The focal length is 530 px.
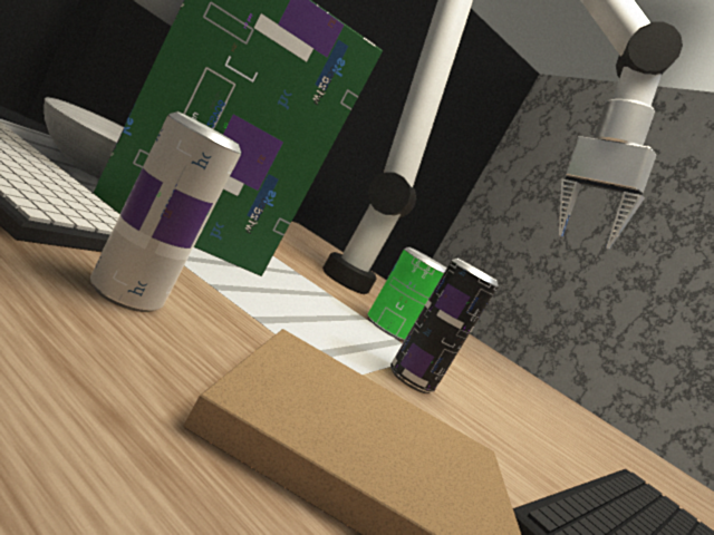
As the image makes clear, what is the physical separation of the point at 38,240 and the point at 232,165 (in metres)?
0.155

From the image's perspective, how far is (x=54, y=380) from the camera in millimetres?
252

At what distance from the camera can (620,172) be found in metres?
0.738

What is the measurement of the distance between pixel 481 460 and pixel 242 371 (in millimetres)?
189

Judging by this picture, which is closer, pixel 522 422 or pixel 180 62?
pixel 180 62

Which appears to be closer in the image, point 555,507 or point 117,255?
point 117,255

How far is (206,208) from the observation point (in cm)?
36.4

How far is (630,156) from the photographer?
28.80 inches

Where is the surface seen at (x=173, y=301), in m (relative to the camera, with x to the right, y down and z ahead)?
(-0.145, 0.027, 0.419)

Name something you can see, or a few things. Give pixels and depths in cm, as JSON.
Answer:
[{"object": "can", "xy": [164, 214], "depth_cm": 34.7}, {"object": "box", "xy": [351, 446], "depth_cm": 30.0}]

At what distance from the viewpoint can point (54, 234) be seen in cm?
39.2

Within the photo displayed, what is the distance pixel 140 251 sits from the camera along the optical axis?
351 millimetres

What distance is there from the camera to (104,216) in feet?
1.540

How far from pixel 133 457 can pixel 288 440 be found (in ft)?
0.242

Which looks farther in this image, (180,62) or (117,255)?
(180,62)

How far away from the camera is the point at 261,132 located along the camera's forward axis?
0.576m

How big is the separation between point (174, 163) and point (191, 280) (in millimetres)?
170

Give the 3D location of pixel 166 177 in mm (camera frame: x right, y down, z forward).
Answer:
(-123, -58, 343)
